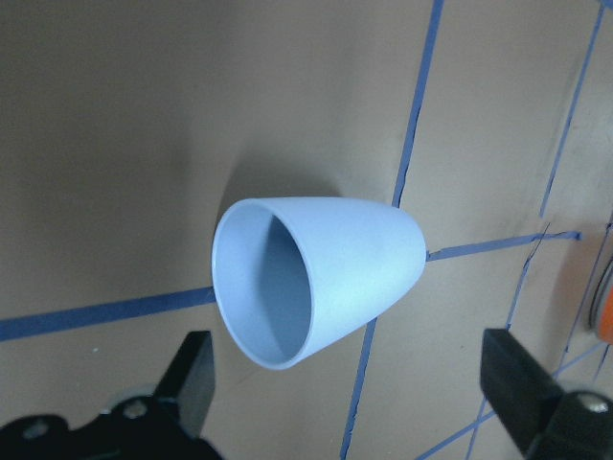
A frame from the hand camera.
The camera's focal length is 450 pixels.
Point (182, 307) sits 23.5 cm from the camera.
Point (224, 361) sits 26.6 cm from the camera.
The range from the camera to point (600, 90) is 47.5 cm.
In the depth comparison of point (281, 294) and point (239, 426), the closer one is point (281, 294).
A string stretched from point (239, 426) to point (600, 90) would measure 48.4 cm.
